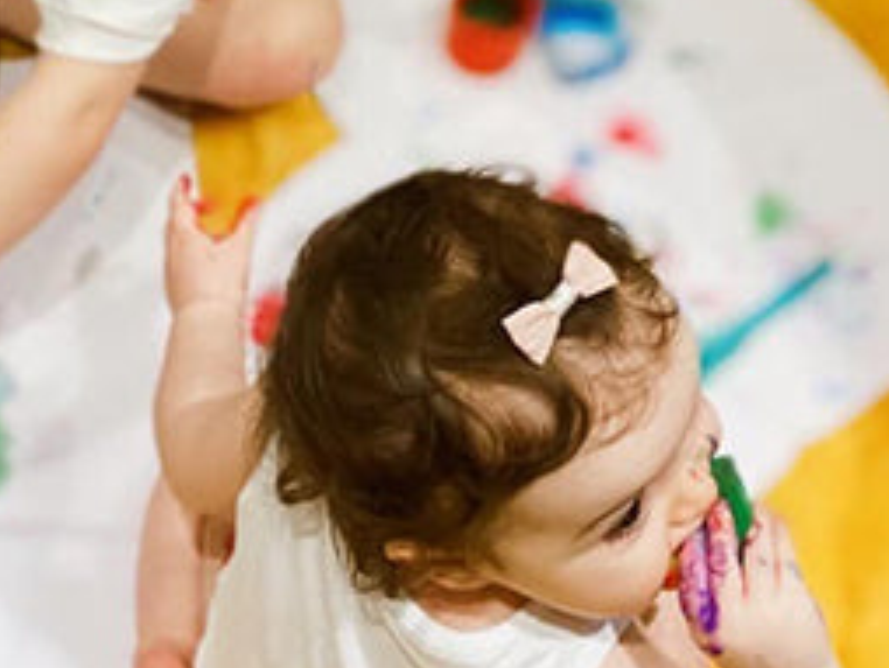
Q: If you measured from the camera, would point 719,124 or the white hair bow be closer?
A. point 719,124 B. the white hair bow
A: B. the white hair bow
Q: How far does point 68,652 lie from the point of view of this shot?
A. 2.09 m B. 7.93 m C. 1.07 m D. 4.07 m
A: A. 2.09 m
Q: how far is the white hair bow at 558,302 from point 719,124 in real life
A. 0.73 m B. 0.33 m C. 0.49 m
A: A. 0.73 m
